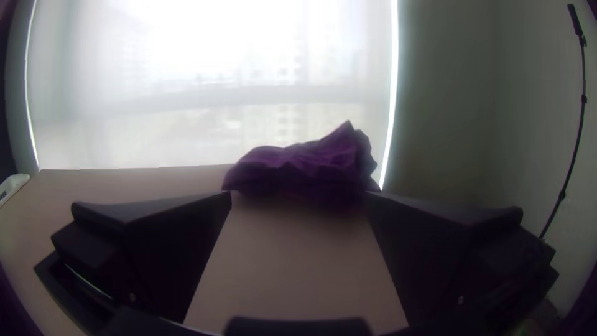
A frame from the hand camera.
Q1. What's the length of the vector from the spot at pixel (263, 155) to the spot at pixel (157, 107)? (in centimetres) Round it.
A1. Estimated: 55 cm.

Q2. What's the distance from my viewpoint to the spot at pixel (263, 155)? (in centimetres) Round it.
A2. The camera is 42 cm from the spot at pixel (263, 155).

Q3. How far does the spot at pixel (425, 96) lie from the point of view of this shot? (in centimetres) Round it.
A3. Roughly 66 cm from the viewpoint.

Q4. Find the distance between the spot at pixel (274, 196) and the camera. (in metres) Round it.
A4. Looks like 0.41 m.

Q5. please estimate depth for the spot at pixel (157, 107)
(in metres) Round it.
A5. About 0.67 m.

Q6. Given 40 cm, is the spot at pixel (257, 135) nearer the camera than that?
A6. no

